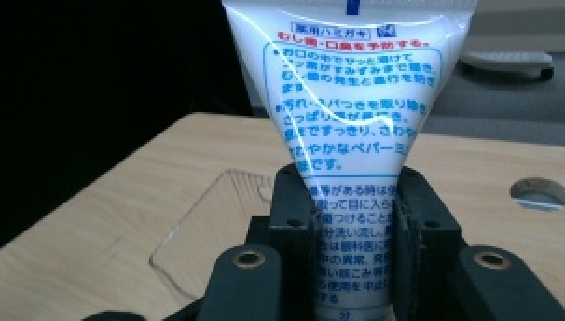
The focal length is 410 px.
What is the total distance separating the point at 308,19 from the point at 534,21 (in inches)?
51.85

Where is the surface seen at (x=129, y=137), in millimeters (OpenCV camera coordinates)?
(-547, -83, 1499)

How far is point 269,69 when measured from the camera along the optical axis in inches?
3.78

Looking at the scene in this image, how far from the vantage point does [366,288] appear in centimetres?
8.4

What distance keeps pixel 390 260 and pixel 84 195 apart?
0.567 metres

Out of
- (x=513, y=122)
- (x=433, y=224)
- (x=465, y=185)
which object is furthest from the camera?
(x=513, y=122)

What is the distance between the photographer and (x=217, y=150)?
0.588m

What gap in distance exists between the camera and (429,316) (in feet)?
0.243

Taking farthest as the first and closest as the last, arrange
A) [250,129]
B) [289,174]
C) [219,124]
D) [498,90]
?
[498,90] > [219,124] > [250,129] > [289,174]

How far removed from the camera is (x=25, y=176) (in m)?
1.247

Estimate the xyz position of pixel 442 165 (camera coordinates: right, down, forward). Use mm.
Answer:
(175, 5, 432)

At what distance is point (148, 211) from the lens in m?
0.499

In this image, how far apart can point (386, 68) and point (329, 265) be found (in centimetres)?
4.6

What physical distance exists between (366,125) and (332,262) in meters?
0.030

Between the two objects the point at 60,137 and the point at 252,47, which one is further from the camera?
the point at 60,137

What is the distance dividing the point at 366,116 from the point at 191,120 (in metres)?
0.636

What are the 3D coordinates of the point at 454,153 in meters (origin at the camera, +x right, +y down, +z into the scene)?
(0.193, -0.007, 0.443)

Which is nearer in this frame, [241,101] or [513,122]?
[513,122]

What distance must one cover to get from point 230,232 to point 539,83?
1.742 meters

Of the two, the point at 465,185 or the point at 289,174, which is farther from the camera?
the point at 465,185

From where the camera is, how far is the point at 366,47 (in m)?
0.093

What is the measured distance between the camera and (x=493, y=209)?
361 mm

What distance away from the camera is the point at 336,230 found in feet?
0.281
